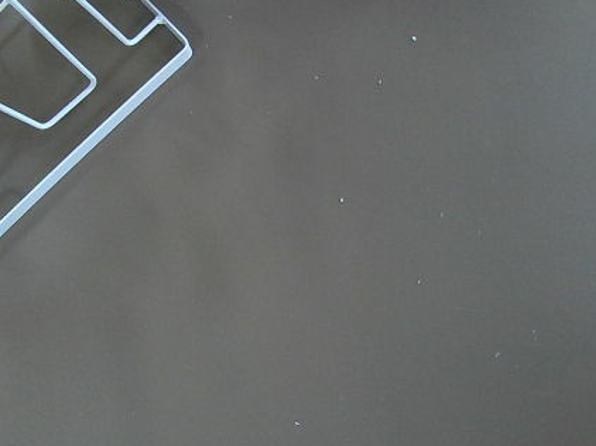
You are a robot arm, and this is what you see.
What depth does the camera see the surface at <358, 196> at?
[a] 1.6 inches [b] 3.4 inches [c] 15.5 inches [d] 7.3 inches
c
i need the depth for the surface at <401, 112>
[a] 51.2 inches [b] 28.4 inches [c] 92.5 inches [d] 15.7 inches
d
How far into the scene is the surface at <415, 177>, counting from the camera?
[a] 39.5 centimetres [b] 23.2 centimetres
a
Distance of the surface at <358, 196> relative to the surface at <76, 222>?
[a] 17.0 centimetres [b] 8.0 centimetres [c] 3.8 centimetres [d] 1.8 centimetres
a
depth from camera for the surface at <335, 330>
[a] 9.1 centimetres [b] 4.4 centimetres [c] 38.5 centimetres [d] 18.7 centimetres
c
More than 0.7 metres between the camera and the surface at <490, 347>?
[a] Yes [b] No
b
